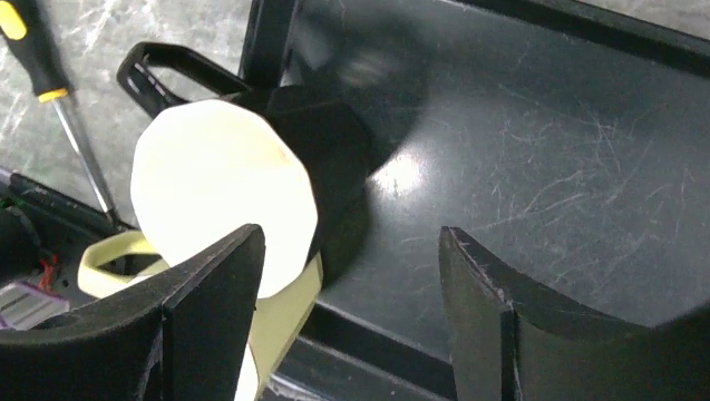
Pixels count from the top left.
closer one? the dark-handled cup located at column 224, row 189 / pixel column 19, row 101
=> The dark-handled cup located at column 224, row 189.
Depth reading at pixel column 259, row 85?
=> Approx. 27.9 centimeters.
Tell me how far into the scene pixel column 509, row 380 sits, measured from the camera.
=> Approx. 7.3 centimeters.
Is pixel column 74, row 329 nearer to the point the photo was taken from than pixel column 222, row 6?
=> Yes.
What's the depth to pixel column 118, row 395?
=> Approx. 6.6 centimeters.
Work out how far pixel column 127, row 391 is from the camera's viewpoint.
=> Approx. 6.9 centimeters.
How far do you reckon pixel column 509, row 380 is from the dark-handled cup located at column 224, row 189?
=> Approx. 14.6 centimeters.
